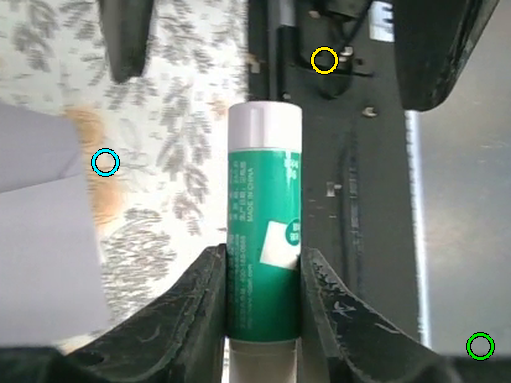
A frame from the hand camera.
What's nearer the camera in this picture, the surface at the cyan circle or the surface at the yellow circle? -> The surface at the cyan circle.
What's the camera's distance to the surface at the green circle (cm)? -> About 45.1cm.
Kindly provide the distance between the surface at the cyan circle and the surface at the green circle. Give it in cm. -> About 34.5cm.
